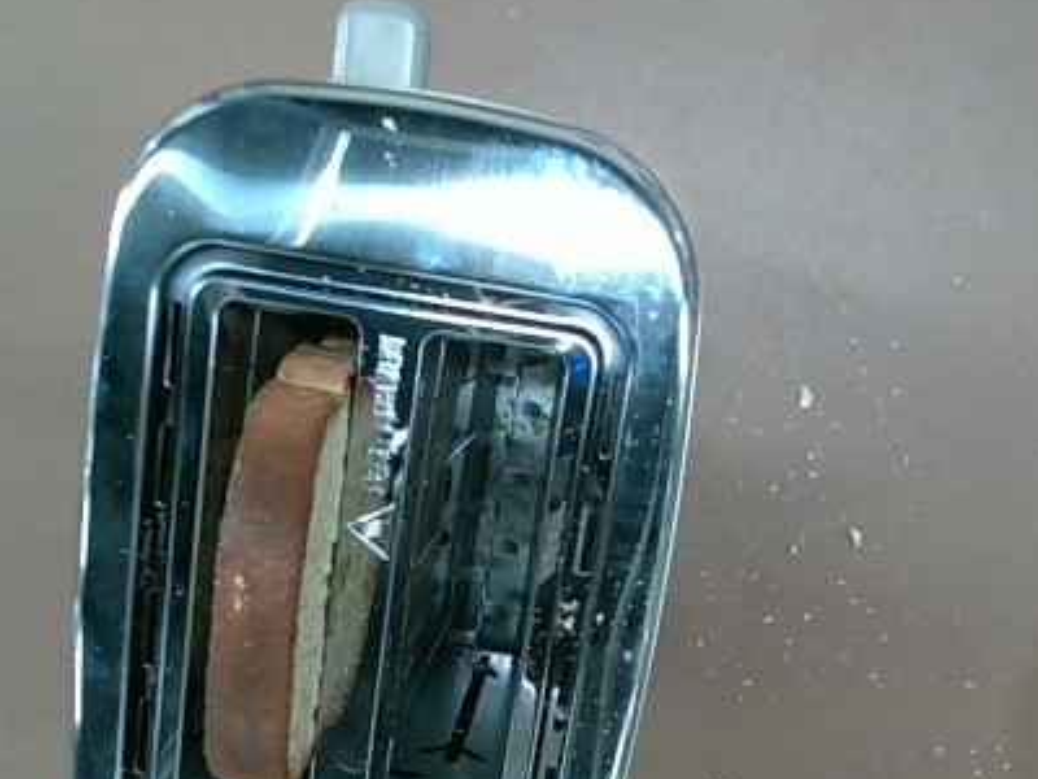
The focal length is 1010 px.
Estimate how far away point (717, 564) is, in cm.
44.8
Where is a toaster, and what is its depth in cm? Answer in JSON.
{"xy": [491, 258], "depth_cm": 24.3}
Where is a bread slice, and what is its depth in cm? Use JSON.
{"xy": [278, 531], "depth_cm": 21.5}
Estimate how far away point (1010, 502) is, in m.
0.440
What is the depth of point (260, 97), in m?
0.239
